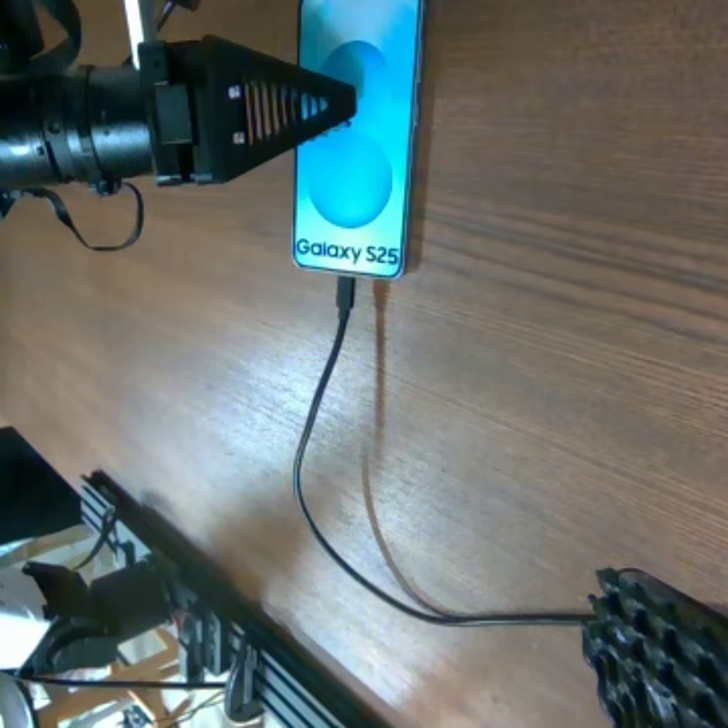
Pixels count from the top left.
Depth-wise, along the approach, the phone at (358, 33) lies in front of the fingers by 31.5 centimetres.
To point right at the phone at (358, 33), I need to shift 4.0 centimetres right and 8.6 centimetres up.
